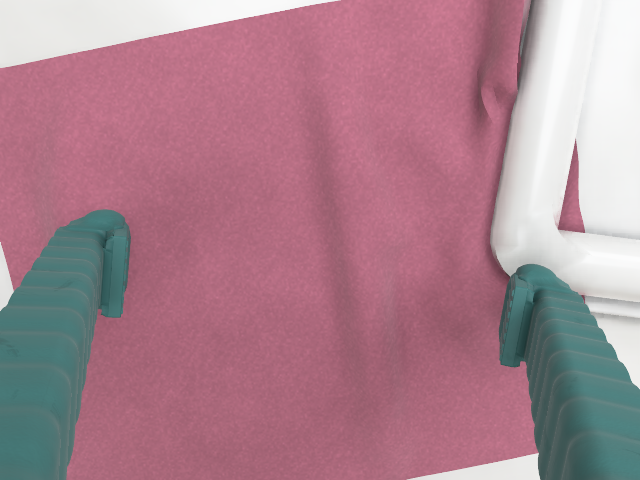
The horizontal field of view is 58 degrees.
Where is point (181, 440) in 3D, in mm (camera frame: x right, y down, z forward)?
(-89, 128, 371)

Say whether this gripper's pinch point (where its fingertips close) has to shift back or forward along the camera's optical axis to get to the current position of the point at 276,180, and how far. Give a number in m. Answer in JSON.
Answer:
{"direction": "forward", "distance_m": 0.041}

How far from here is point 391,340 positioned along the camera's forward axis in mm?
353

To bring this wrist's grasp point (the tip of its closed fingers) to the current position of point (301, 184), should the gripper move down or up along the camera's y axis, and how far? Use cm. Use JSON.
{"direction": "up", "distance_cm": 5.4}

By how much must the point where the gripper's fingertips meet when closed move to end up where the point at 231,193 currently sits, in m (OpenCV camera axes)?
(-0.051, -0.049, 0.043)

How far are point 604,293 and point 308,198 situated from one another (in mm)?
179

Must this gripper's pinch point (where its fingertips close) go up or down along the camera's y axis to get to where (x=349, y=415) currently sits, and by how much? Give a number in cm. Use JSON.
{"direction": "down", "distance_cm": 8.9}

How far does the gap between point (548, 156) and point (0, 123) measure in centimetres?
31.3

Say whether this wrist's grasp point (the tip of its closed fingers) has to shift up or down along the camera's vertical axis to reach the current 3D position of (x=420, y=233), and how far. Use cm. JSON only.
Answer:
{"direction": "up", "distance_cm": 2.5}

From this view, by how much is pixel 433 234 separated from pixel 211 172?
137 mm

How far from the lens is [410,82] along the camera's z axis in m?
0.335

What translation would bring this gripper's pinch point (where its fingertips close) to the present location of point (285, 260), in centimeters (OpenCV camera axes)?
(-2.0, -0.9, 5.0)

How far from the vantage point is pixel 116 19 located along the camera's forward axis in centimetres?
33.1

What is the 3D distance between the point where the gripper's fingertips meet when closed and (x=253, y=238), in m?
0.065

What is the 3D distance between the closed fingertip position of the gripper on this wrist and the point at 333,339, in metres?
0.071

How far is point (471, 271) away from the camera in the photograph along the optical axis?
340 mm

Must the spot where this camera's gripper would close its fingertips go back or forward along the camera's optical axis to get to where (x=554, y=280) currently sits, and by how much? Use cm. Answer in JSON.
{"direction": "back", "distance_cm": 2.3}

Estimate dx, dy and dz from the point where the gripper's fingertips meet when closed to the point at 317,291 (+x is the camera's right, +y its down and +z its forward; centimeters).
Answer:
(0.0, 1.0, 5.3)

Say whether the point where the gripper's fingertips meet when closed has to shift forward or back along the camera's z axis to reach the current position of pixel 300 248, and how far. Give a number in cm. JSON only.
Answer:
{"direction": "forward", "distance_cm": 4.9}

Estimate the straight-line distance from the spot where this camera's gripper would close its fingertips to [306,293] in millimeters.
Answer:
55
